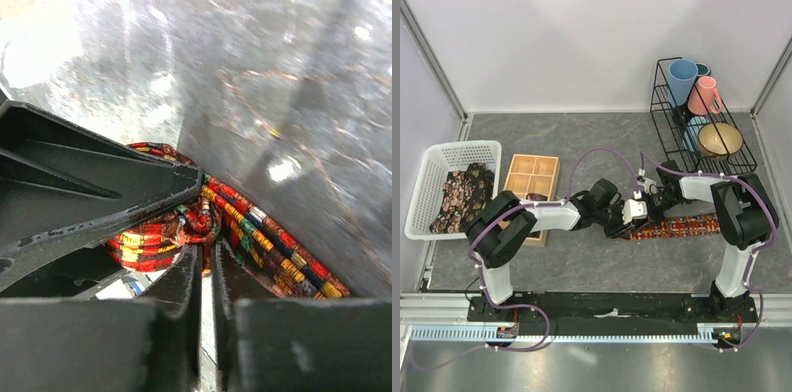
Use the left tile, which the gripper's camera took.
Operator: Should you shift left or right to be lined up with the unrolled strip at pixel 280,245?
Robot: right
